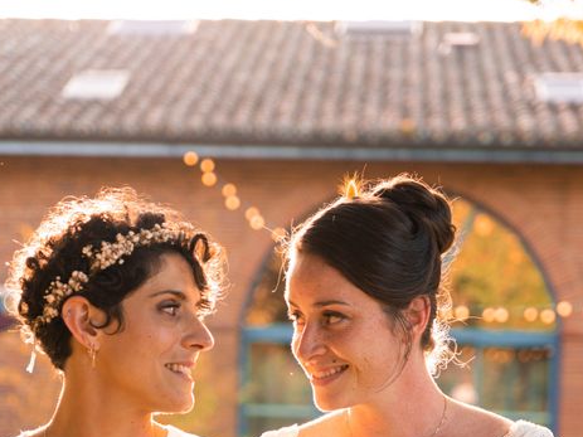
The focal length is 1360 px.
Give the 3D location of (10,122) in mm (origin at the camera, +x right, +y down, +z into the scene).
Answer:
(-2984, -1017, 14419)

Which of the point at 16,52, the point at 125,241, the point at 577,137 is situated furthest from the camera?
the point at 16,52

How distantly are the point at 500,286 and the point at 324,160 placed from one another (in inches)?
90.7

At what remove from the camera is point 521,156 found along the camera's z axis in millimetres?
14134

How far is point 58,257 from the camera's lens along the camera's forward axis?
3.27 meters

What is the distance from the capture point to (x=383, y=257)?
321cm

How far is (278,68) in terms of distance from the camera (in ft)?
53.9

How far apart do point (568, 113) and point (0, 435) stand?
22.9 ft

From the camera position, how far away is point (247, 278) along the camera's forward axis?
1452cm

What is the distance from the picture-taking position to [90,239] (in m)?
3.23

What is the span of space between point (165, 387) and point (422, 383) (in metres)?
0.68

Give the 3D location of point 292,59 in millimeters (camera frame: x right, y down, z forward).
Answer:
(16, -1964, 16856)

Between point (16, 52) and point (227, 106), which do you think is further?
point (16, 52)

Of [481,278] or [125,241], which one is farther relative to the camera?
[481,278]

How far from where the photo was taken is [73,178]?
1474cm

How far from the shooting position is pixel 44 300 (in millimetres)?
3270

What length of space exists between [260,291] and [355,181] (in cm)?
1116

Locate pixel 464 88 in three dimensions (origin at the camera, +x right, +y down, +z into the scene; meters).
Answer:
(1.97, -1.48, 15.60)

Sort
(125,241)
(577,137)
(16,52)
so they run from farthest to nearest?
(16,52) > (577,137) > (125,241)

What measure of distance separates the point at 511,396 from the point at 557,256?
157 centimetres

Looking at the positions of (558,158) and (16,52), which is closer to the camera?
(558,158)

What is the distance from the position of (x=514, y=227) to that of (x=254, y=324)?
295 centimetres

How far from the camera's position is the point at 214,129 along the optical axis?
1417cm
